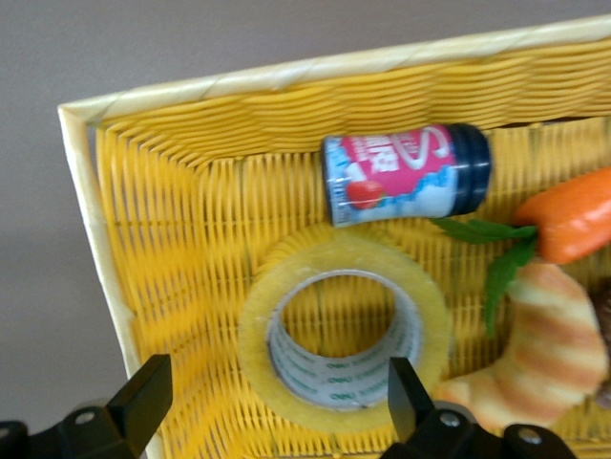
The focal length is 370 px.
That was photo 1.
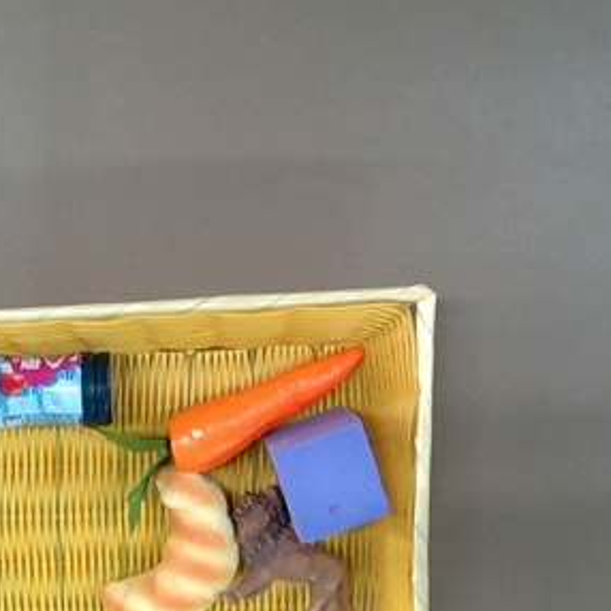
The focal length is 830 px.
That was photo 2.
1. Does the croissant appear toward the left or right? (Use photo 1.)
right
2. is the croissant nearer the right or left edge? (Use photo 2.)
left
